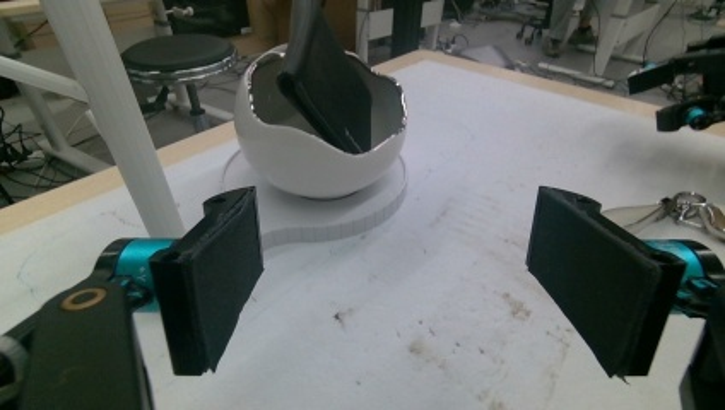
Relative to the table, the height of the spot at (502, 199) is 0.0 centimetres.
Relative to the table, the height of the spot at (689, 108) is 7.4 centimetres.
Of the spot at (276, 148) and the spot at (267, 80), the spot at (276, 148) is lower.
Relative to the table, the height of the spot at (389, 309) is 0.0 centimetres.
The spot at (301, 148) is 7.8 centimetres above the table.
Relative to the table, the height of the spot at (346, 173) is 5.5 centimetres.
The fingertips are 12.5 centimetres off the table.
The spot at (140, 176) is 8.8 centimetres above the table.
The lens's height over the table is 20.1 centimetres.
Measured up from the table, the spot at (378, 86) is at 8.2 centimetres.
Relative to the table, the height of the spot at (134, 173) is 9.0 centimetres.
